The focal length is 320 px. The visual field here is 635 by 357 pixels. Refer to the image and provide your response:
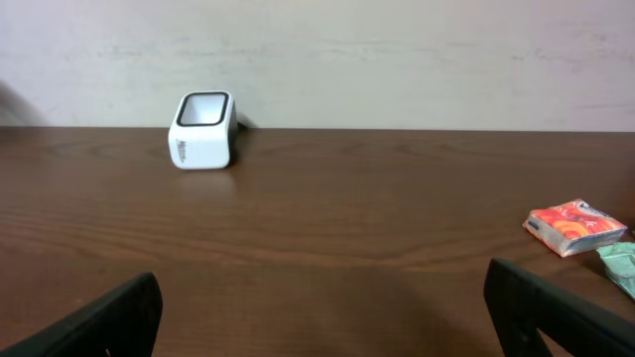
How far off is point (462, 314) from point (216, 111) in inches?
16.41

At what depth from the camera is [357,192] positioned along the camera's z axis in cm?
43.2

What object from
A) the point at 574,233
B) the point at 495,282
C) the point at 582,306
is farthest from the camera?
the point at 574,233

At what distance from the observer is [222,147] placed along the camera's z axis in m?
0.467

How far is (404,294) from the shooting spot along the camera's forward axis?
0.291 m

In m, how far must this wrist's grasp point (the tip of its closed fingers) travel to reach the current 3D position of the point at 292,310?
0.202

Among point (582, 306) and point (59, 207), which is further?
point (59, 207)

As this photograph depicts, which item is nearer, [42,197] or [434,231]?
[434,231]

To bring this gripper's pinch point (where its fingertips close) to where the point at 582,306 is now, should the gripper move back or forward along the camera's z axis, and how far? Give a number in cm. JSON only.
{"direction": "back", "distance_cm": 2.9}

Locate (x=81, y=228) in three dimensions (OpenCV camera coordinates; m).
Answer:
(-0.275, 0.061, 0.377)

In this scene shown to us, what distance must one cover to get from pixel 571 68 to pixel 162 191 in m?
0.664

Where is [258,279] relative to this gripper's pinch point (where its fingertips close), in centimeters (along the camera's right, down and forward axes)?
(-5.4, 6.4, 21.5)

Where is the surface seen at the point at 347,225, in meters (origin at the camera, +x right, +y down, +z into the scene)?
(0.038, 0.056, 0.374)

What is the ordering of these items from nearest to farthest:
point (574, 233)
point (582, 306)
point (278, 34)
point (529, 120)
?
1. point (582, 306)
2. point (574, 233)
3. point (278, 34)
4. point (529, 120)

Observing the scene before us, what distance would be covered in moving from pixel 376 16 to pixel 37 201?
1.819ft

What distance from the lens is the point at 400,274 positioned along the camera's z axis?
31.1 cm

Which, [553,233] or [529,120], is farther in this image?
[529,120]

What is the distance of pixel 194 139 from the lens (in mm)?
460

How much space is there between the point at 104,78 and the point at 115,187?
269 millimetres

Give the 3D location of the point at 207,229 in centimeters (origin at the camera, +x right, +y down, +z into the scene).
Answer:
(-12.4, 6.1, 37.3)

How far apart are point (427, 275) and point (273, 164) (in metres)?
0.285

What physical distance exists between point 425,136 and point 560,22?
10.11 inches

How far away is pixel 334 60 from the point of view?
0.545 m

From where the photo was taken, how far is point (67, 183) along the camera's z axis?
46.3cm

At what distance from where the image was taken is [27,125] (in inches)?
26.15

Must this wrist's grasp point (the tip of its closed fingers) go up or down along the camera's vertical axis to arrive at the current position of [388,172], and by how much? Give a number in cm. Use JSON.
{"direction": "up", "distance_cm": 4.2}

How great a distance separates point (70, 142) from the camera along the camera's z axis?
0.589 m
